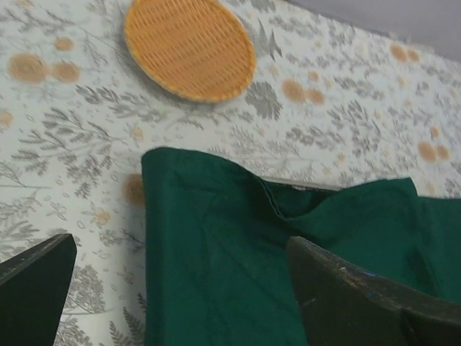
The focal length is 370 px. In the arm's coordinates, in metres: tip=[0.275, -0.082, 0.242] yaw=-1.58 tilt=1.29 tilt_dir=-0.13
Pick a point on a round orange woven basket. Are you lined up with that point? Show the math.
Round orange woven basket: at (186, 41)
Where the gripper would land if it went straight down: (93, 303)
Gap right in the image ≈ 0.085 m
Gap up in the image ≈ 0.335 m
Image right, in the arm's axes = (cos(yaw), sin(yaw)) = (cos(-1.58), sin(-1.58)) = (-0.009, -1.000)
Image up, in the arm's axes = (-sin(yaw), cos(yaw)) = (1.000, -0.009)
Move = gap right * image right + gap up * image up = 0.085 * (-0.009, -1.000) + 0.335 * (1.000, -0.009) = (0.334, -0.088) m
New position = tip + move = (0.275, -0.082) + (0.334, -0.088) = (0.609, -0.170) m
Length of the move = sqrt(0.334^2 + (-0.088)^2) = 0.345 m
Lined up (within 0.02 m)? 0.345 >= 0.02, so no
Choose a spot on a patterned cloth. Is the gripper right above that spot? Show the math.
Patterned cloth: at (28, 113)
Where the gripper would land if it went straight down: (93, 303)
Gap right in the image ≈ -0.086 m
Gap up in the image ≈ 0.187 m
Image right, in the arm's axes = (cos(yaw), sin(yaw)) = (cos(-1.58), sin(-1.58)) = (-0.009, -1.000)
Image up, in the arm's axes = (-sin(yaw), cos(yaw)) = (1.000, -0.009)
Move = gap right * image right + gap up * image up = -0.086 * (-0.009, -1.000) + 0.187 * (1.000, -0.009) = (0.188, 0.084) m
New position = tip + move = (0.275, -0.082) + (0.188, 0.084) = (0.463, 0.002) m
Length of the move = sqrt(0.188^2 + 0.084^2) = 0.206 m
Lined up (within 0.02 m)? 0.206 >= 0.02, so no
